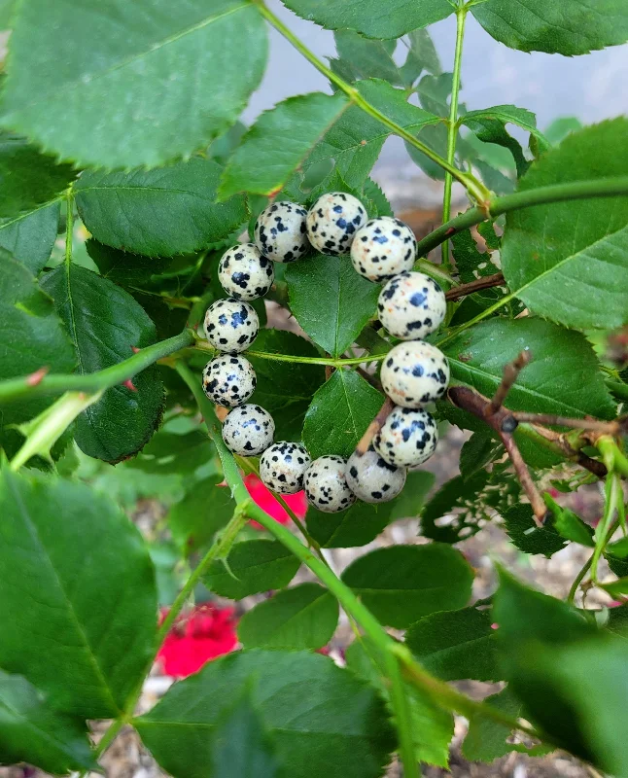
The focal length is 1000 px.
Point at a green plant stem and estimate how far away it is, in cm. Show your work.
Location: (336, 583)
Edge pixels: (176, 365), (549, 741)
Size in the image = √((549 − 176)² + (741 − 365)²) = 530 px
Real size ≈ 10.1 cm
Distance from the camera = focal length × real size / size in the image = 1000 × 10.1 / 530 = 19.1 cm
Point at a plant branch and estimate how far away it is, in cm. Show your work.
Location: (474, 286)
Edge pixels: (445, 296), (503, 277)
Size in the image = √((503 − 445)² + (296 − 277)²) = 61 px
Real size ≈ 1.4 cm
Distance from the camera = focal length × real size / size in the image = 1000 × 1.4 / 61 = 23.0 cm
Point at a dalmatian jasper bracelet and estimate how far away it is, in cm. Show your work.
Location: (399, 367)
Edge pixels: (317, 200), (346, 507)
Size in the image = √((346 − 317)² + (507 − 200)²) = 308 px
Real size ≈ 6.8 cm
Distance from the camera = focal length × real size / size in the image = 1000 × 6.8 / 308 = 22.1 cm
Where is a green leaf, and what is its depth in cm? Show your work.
Location: (104, 348)
Edge pixels: (85, 268), (131, 453)
Size in the image = √((131 − 85)² + (453 − 268)²) = 191 px
Real size ≈ 4.8 cm
Distance from the camera = focal length × real size / size in the image = 1000 × 4.8 / 191 = 25.1 cm
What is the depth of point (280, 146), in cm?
19.9
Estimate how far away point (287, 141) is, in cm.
19.9
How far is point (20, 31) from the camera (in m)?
0.19
